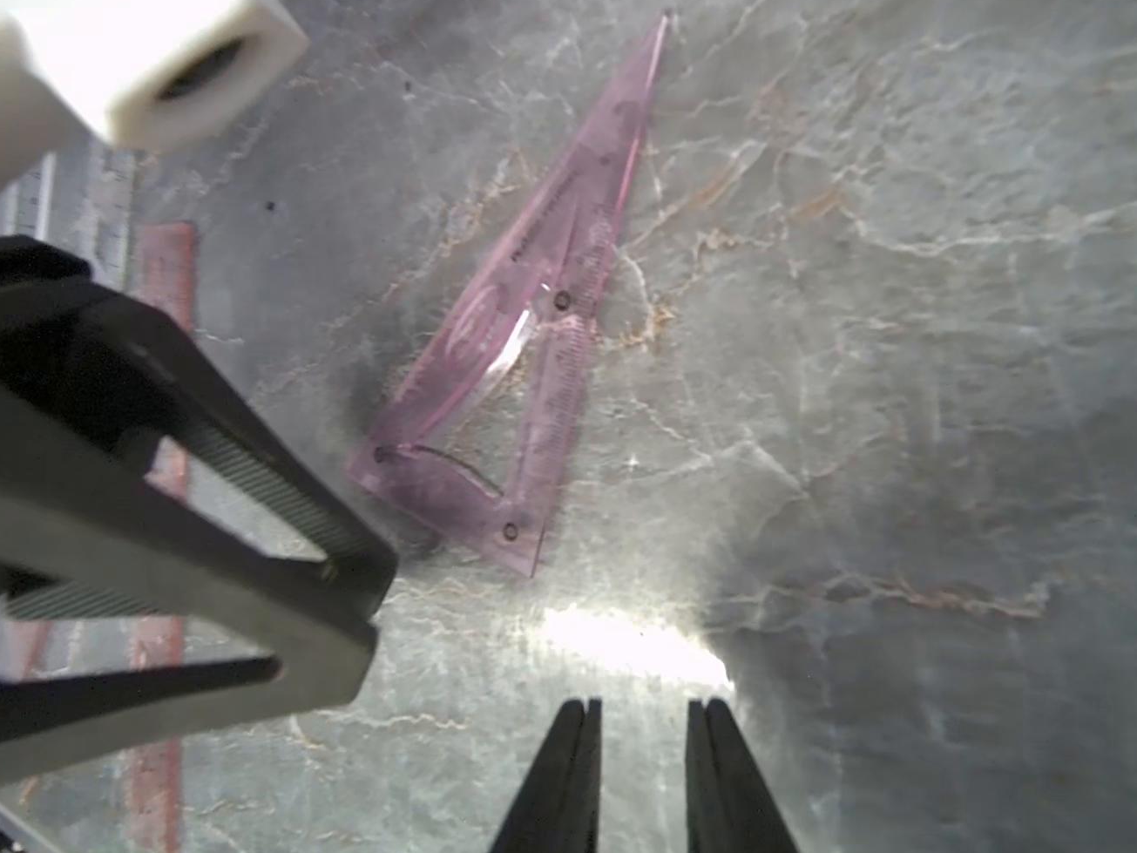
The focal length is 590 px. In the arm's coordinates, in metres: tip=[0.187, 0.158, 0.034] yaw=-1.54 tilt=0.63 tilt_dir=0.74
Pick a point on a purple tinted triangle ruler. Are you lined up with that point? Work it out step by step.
Purple tinted triangle ruler: at (531, 297)
Going straight down, the gripper lands at: (696, 672)
Gap right in the image ≈ -0.042 m
Gap up in the image ≈ 0.074 m
Image right, in the arm's axes = (cos(yaw), sin(yaw)) = (cos(-1.54), sin(-1.54)) = (0.031, -1.000)
Image up, in the arm's axes = (-sin(yaw), cos(yaw)) = (1.000, 0.031)
Move = gap right × image right + gap up × image up = -0.042 × (0.031, -1.000) + 0.074 × (1.000, 0.031) = (0.073, 0.044) m
New position = tip + move = (0.187, 0.158) + (0.073, 0.044) = (0.260, 0.202) m
Distance to move = √(0.073² + 0.044²) = 0.085 m
Lined up (within 0.02 m)? 0.085 ≥ 0.02, so no
